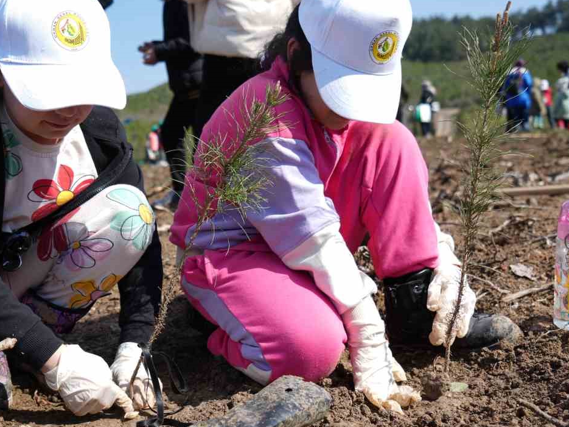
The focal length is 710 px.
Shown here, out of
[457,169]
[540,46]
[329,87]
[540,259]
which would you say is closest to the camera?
[329,87]

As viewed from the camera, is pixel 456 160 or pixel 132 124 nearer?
pixel 456 160

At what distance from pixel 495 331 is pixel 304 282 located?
24.3 inches

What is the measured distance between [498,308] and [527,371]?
0.51 metres

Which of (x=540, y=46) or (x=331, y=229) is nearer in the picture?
(x=331, y=229)

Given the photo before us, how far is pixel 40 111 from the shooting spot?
175 cm

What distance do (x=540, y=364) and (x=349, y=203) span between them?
74cm

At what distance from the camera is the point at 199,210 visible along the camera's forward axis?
2018 millimetres

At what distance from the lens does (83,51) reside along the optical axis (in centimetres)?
175

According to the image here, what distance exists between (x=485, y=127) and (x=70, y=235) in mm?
1207

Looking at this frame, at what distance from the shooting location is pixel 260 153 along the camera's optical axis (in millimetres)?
2009

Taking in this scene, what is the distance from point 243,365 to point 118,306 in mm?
1097

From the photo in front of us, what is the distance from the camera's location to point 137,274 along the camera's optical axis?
2.24 metres

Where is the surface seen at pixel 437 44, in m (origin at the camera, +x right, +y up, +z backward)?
(13.15, 14.62, -62.90)

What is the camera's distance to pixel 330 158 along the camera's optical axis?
2.22 metres

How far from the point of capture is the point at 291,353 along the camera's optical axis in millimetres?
1976

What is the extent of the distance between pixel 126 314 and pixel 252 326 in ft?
1.39

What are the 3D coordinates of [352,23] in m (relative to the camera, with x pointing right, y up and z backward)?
(0.18, 0.49, -1.88)

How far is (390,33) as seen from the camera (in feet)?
6.31

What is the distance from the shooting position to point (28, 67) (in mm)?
1718

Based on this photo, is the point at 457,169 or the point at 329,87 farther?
the point at 457,169

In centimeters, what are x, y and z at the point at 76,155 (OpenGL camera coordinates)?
(-63, 17, -212)

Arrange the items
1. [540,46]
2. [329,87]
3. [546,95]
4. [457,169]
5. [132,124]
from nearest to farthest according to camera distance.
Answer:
1. [329,87]
2. [457,169]
3. [546,95]
4. [132,124]
5. [540,46]
